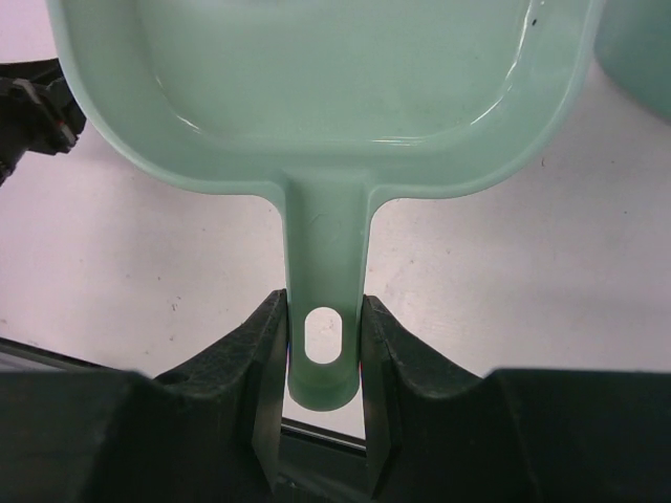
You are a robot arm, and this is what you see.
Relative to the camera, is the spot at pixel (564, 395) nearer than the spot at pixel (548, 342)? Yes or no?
Yes.
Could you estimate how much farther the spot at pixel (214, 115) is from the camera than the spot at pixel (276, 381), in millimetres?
Around 30 millimeters.
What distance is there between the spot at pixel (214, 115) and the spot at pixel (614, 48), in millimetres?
Around 359 millimeters.
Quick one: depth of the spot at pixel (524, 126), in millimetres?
Around 121 millimeters.
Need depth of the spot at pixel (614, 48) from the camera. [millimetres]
Around 336 millimeters.
